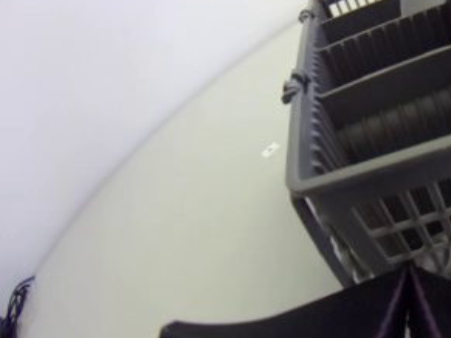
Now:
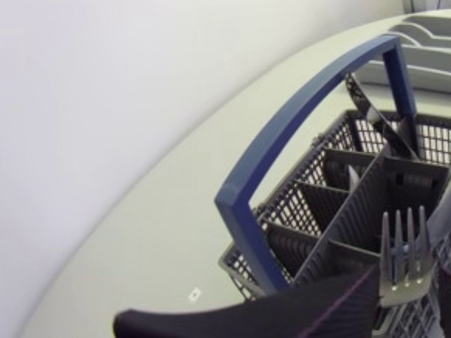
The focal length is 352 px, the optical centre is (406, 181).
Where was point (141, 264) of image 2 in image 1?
[217, 130]
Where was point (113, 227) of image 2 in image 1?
[197, 105]
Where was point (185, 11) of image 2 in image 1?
out of view
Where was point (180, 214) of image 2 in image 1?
[274, 82]
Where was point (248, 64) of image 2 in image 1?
out of view
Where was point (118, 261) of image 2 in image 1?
[193, 132]
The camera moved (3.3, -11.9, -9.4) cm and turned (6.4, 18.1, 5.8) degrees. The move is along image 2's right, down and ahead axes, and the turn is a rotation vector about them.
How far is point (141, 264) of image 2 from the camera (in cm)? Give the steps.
Same point in image 1: (217, 130)
Lens distortion: too large to triangulate
Depth by eye ~ 40.9 cm
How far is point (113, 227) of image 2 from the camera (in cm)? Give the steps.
Same point in image 1: (197, 105)
Lens distortion: too large to triangulate
Depth by eye ~ 48.0 cm
